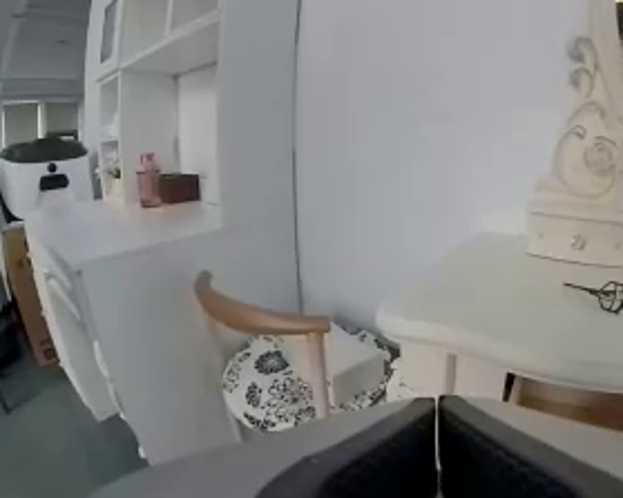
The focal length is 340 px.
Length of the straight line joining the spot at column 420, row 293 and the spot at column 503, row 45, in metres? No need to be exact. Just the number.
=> 0.55
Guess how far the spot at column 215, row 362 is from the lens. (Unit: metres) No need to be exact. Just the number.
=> 0.86
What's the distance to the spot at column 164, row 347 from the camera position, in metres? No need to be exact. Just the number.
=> 0.79
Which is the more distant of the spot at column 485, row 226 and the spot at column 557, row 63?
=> spot at column 485, row 226
